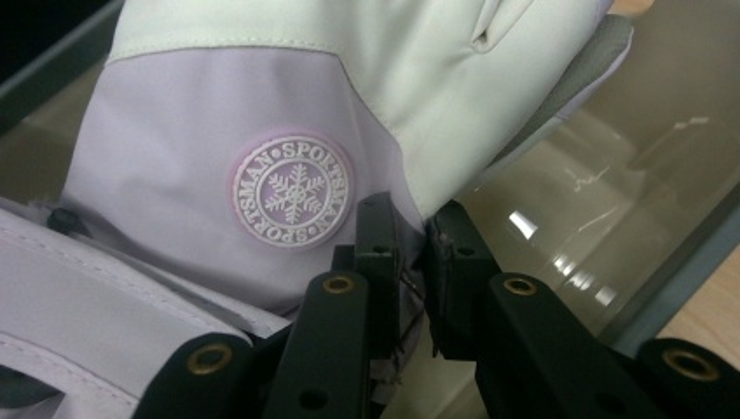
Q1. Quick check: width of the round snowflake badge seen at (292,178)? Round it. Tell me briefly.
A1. The real width of the round snowflake badge seen at (292,178) is roughly 3cm.

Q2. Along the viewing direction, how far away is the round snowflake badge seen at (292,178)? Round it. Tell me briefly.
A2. The distance between the lens and the round snowflake badge seen at (292,178) is 9cm.

